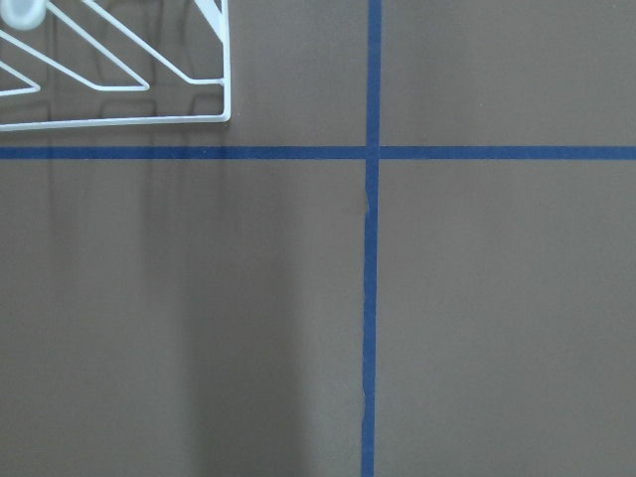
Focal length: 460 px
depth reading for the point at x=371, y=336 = 0.349 m
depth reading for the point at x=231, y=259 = 0.353 m
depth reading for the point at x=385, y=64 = 0.341 m
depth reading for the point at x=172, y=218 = 0.355 m
